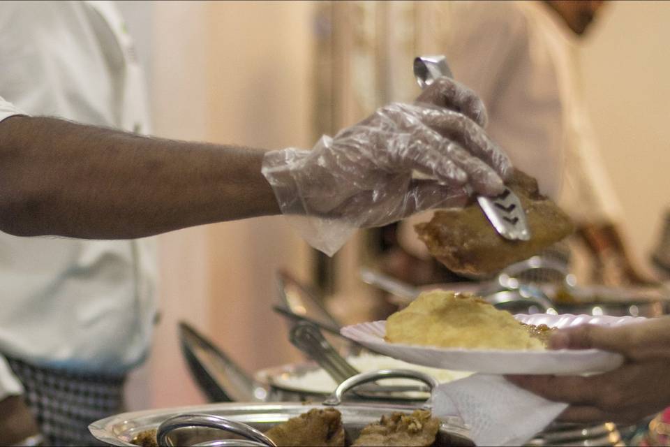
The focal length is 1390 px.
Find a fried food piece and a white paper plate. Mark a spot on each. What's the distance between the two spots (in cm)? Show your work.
Fried food piece: at (457, 324), depth ≈ 114.1 cm
White paper plate: at (499, 355), depth ≈ 106.1 cm
Gap in the image plane ≈ 3.1 cm
Depth gap = 114.1 - 106.1 = 8.0 cm
Straight-line distance = √(gap in the image plane² + depth gap²) = √(3.1² + 8.0²) = 8.6 cm
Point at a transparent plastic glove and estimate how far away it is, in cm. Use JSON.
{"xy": [386, 170], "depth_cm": 129.8}
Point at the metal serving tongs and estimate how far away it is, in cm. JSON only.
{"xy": [490, 206], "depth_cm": 124.9}
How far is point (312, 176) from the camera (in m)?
1.310
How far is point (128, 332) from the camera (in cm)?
185.4
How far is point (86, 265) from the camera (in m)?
1.800
